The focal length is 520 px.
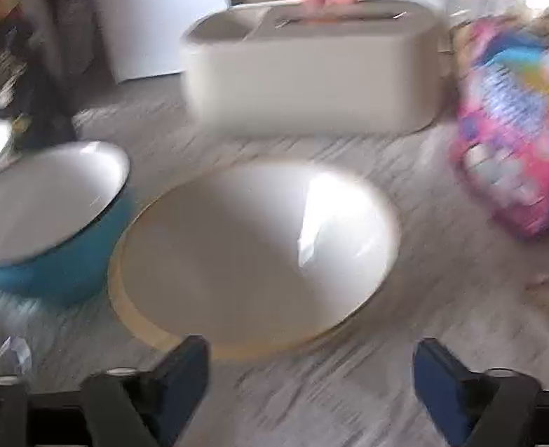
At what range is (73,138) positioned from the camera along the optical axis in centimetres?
53.4

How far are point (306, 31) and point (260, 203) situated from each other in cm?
18.5

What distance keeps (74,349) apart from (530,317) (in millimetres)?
293

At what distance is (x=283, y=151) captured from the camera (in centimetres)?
47.8

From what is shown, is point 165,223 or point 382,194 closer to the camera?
point 165,223

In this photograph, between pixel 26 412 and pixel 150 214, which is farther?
pixel 150 214

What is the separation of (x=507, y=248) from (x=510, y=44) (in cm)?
14.7

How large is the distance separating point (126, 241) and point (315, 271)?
118mm

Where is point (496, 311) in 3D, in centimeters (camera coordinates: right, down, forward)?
(13.6, 5.5, 29.6)

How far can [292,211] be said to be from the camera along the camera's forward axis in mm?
334

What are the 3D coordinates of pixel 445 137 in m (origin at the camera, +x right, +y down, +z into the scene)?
(0.153, -0.078, 0.448)

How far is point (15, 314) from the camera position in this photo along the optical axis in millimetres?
354

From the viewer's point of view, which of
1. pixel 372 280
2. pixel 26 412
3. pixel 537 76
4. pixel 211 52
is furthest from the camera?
pixel 211 52

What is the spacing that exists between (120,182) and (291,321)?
0.14 meters

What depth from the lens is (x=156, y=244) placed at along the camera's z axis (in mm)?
312

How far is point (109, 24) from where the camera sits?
1666 mm

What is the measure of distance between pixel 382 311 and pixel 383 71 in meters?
0.22

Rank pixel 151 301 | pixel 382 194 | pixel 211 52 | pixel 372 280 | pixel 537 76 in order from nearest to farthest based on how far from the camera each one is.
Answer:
1. pixel 372 280
2. pixel 151 301
3. pixel 537 76
4. pixel 382 194
5. pixel 211 52

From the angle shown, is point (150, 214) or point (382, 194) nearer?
point (150, 214)

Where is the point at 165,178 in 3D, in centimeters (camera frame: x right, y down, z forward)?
(-10.0, -4.1, 46.9)

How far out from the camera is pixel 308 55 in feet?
1.41

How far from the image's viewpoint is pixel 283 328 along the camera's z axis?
1.022 ft

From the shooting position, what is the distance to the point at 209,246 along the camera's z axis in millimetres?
335
